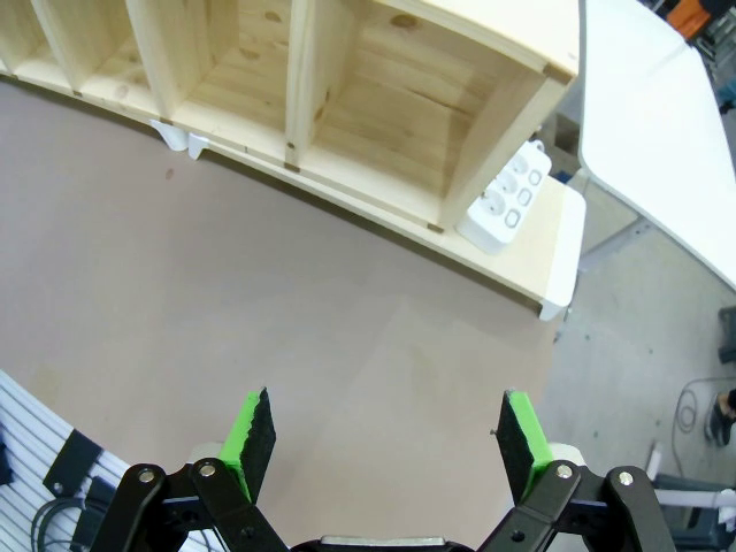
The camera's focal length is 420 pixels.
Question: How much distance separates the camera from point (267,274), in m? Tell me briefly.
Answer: The camera is separated from point (267,274) by 0.509 m.

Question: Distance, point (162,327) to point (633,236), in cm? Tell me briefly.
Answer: Point (633,236) lies at a distance from point (162,327) of about 102.2 cm.

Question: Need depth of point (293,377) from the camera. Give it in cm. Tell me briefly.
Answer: The depth of point (293,377) is 47.7 cm.

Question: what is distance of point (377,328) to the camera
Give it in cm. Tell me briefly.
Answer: From the viewpoint of this photo, point (377,328) is 51.5 cm away.

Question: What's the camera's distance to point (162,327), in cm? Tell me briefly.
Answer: From the viewpoint of this photo, point (162,327) is 46.3 cm away.

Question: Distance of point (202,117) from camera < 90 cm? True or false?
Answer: true

